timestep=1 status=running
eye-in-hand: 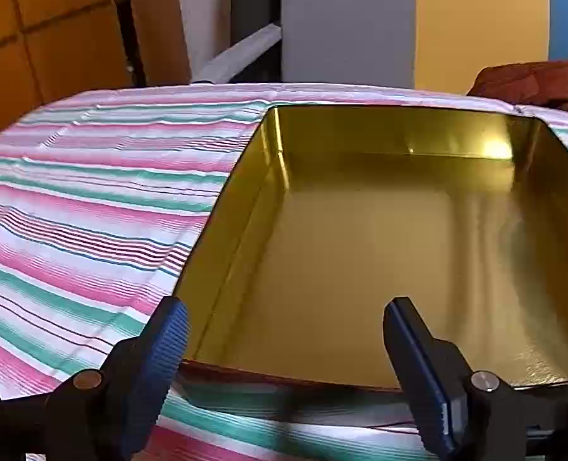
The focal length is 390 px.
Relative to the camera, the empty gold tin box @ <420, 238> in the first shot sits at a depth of twenty-eight centimetres.
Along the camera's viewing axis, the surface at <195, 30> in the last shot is one hundred thirty-seven centimetres out.
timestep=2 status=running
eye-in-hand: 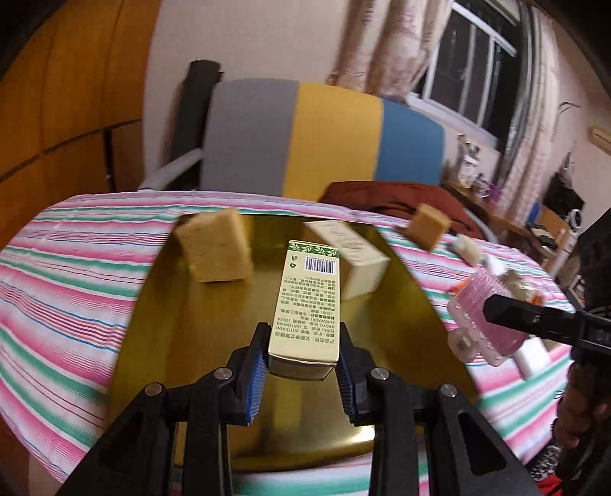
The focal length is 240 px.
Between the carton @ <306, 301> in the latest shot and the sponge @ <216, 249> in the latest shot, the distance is fifteen centimetres.
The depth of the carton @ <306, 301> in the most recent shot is eleven centimetres.
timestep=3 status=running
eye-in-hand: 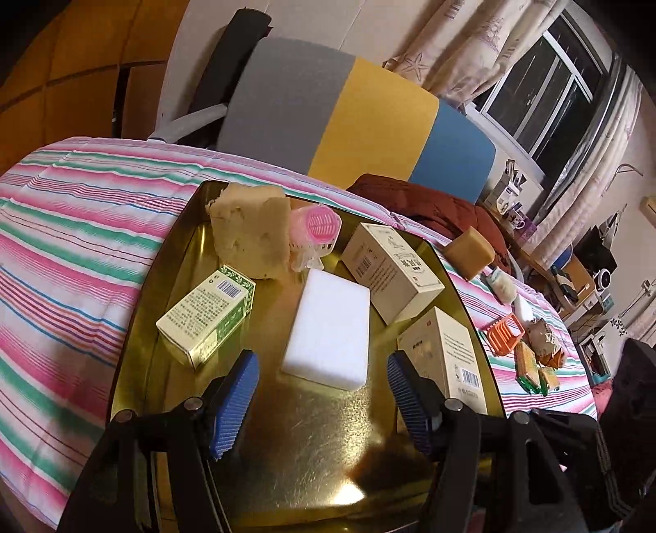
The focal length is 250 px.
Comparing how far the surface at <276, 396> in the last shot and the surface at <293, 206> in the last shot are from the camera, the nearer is the surface at <276, 396> in the last shot.
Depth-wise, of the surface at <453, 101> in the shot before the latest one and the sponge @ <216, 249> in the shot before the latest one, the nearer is the sponge @ <216, 249> in the shot before the latest one.
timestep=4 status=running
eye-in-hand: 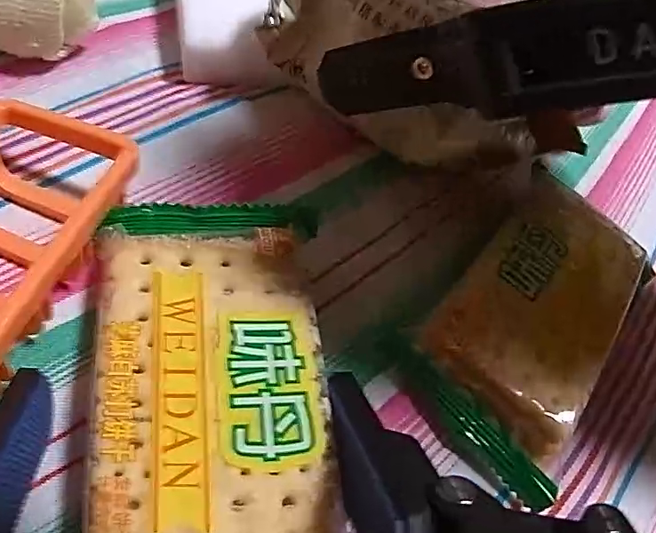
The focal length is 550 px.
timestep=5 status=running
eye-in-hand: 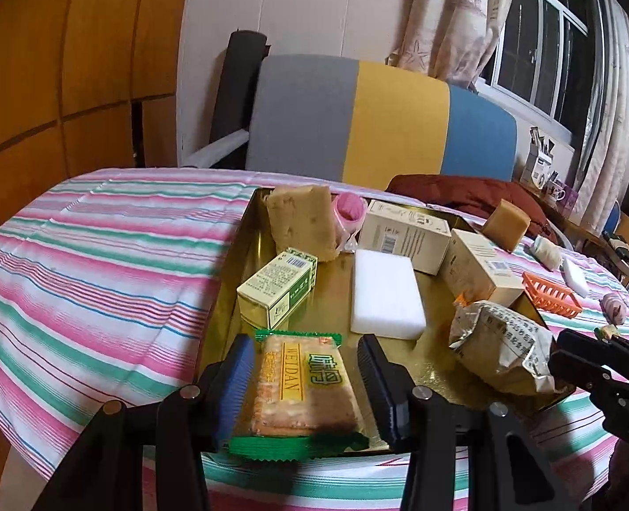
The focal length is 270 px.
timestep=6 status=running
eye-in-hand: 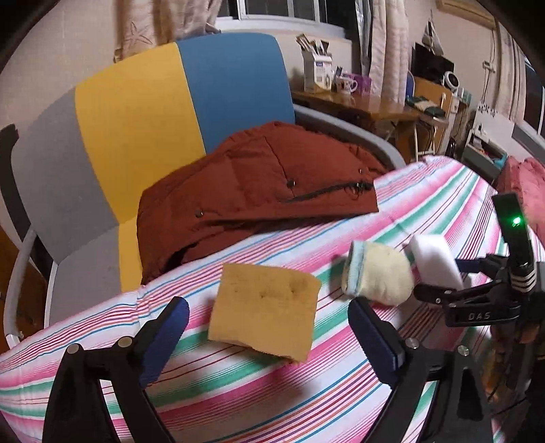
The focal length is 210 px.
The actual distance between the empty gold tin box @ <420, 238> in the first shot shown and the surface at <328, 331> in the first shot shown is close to ten centimetres.
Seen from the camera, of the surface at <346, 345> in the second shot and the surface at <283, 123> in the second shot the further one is the surface at <283, 123> in the second shot.
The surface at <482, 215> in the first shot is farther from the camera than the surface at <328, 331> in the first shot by six centimetres.
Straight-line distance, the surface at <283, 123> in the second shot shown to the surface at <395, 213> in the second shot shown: sixty-four centimetres.
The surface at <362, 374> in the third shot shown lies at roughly seventeen centimetres from the camera.
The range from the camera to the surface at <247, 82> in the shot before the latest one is ninety-four centimetres.
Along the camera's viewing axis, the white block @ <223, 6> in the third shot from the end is nineteen centimetres out.
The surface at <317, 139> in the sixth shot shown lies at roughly twenty-nine centimetres from the camera.
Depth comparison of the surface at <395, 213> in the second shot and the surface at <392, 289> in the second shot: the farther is the surface at <395, 213> in the second shot.
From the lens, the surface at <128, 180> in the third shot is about twenty-five centimetres away.
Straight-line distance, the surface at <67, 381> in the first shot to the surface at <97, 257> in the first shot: twenty-five centimetres.
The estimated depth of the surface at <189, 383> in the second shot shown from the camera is sixteen centimetres.
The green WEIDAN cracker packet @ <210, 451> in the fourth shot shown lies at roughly ten centimetres from the camera.
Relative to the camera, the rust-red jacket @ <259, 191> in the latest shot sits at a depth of twenty-six centimetres.
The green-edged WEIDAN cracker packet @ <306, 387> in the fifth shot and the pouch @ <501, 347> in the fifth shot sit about thirteen centimetres from each other.
